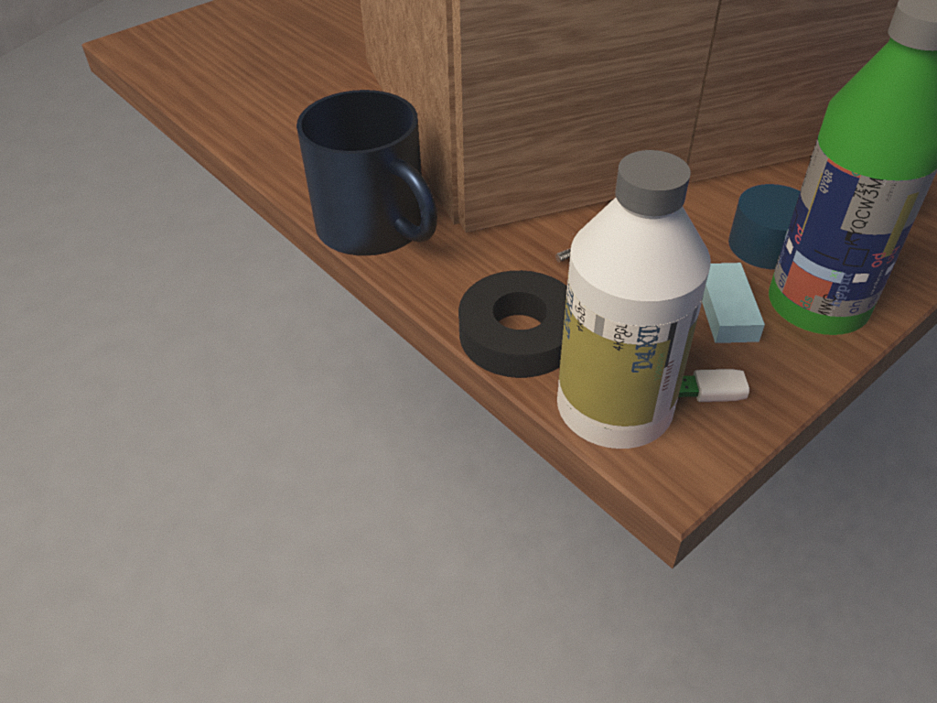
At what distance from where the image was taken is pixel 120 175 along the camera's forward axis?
2.14 meters

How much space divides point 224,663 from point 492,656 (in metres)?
0.40

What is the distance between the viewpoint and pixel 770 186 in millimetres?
546

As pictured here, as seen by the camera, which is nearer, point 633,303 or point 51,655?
point 633,303

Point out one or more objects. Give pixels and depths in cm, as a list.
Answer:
- mug [369,180]: 51.1 cm
- block [731,305]: 49.3 cm

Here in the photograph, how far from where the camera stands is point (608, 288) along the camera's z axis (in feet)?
1.20

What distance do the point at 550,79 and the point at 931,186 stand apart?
0.986 feet

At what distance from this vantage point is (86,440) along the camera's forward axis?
154.3 centimetres

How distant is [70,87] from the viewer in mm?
2466

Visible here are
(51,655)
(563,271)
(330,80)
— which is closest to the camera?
(563,271)

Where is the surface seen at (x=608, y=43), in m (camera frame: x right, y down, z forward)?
(0.084, -0.184, 0.499)

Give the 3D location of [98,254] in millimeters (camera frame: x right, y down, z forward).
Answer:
(-852, -222, 1920)

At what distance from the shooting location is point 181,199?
2.07 meters

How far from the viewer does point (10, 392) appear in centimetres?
163.0

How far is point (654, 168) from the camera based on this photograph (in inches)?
13.89

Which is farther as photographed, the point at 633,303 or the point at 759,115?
the point at 759,115

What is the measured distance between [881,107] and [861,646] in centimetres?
108.5

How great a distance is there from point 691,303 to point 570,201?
21.8cm
